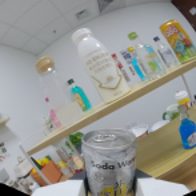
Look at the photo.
The distance from the camera to the shelf at (132, 96) is 16.2 centimeters.
The depth of pixel (14, 67) is 128.4 centimeters.
The distance between the lens and pixel (82, 58) is 19.1 centimeters.
The depth of pixel (68, 75) is 208.0 centimeters.
From where the picture was taken, pixel (125, 127) is about 198.4 centimeters away.
